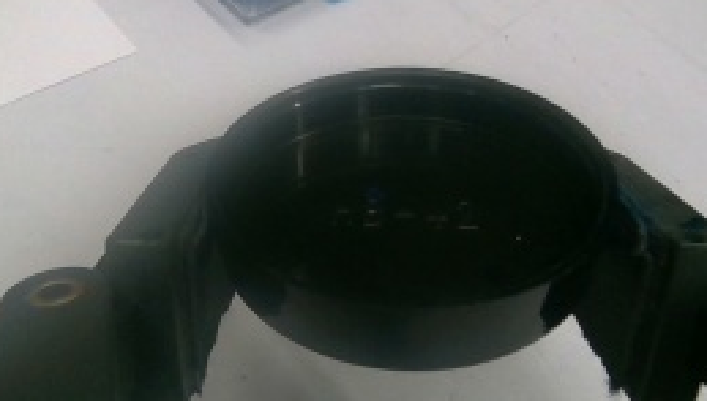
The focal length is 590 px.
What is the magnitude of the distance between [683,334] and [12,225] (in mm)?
135

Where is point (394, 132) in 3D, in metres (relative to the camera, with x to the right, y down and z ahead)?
(0.006, -0.010, 0.089)

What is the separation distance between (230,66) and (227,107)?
1.7cm

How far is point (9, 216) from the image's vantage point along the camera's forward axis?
0.448 feet

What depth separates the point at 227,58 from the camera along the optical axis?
0.595ft

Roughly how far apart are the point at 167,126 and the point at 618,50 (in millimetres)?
184

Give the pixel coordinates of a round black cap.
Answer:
(410, 200)

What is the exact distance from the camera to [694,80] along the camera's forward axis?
245 mm

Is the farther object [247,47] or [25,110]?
[247,47]

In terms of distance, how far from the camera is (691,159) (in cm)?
21.7

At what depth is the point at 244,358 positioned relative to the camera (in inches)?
5.33

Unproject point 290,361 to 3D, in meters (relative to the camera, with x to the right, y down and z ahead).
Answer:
(-0.015, 0.037, 0.138)

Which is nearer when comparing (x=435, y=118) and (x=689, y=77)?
(x=435, y=118)

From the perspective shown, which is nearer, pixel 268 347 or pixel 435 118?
pixel 435 118

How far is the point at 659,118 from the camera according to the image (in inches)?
8.83

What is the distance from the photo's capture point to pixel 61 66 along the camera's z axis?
0.532 feet

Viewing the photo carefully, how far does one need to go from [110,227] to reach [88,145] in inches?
0.99

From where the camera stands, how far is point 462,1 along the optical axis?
0.757ft
